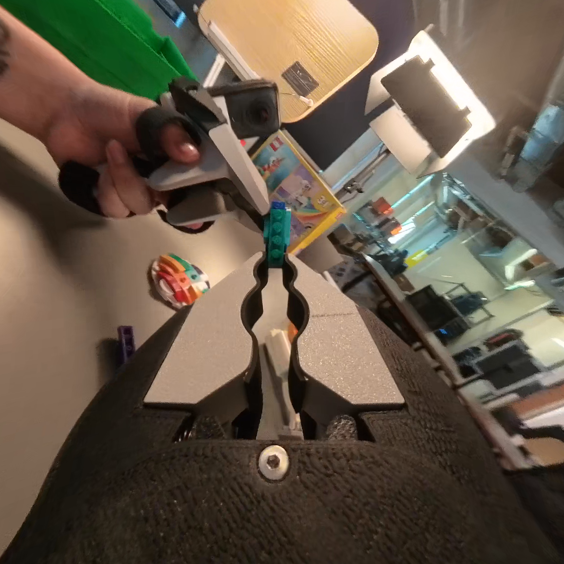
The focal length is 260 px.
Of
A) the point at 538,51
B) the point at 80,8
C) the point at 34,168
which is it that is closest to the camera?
the point at 34,168

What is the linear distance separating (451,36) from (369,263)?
104.53 inches

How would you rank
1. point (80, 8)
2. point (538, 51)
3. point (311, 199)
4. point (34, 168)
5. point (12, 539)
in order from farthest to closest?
point (538, 51), point (311, 199), point (80, 8), point (34, 168), point (12, 539)

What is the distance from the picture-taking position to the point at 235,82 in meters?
0.237

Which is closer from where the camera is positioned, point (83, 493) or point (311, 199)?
point (83, 493)

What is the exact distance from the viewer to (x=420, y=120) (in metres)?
0.472

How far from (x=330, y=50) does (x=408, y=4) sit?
1.638 meters

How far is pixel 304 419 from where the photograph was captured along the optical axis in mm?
230

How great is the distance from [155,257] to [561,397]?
531.6 centimetres

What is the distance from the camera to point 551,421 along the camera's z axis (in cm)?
497.0

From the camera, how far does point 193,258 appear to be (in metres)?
0.288

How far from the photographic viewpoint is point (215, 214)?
179mm

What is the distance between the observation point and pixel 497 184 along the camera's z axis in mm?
4179

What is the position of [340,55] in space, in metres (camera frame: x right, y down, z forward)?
(0.107, -0.420, 0.489)

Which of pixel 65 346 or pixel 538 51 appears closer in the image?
pixel 65 346

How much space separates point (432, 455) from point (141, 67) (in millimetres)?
419

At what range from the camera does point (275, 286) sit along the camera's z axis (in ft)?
1.311

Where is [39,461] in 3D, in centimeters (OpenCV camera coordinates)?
(-10.5, 7.7, 11.2)

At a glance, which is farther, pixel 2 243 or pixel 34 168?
pixel 34 168

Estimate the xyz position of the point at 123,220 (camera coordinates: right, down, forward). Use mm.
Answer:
(-148, -57, 242)

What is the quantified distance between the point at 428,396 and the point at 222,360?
5.5 cm

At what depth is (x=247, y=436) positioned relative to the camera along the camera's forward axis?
198 mm

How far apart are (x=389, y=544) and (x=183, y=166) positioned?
0.181 meters
